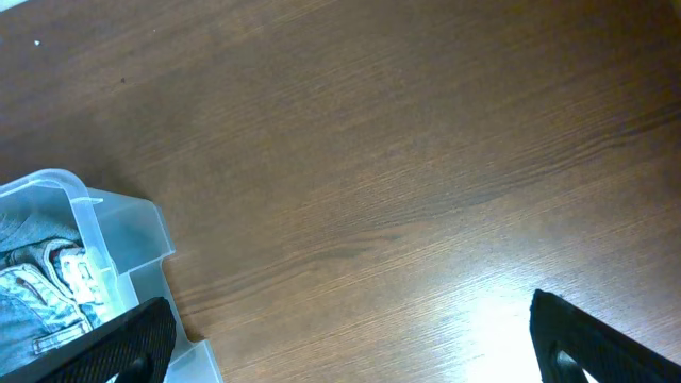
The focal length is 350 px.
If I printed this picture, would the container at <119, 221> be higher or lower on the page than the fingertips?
higher
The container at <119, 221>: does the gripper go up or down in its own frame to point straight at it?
down
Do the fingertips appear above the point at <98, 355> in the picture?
yes
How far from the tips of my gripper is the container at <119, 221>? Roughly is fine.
0.28 meters
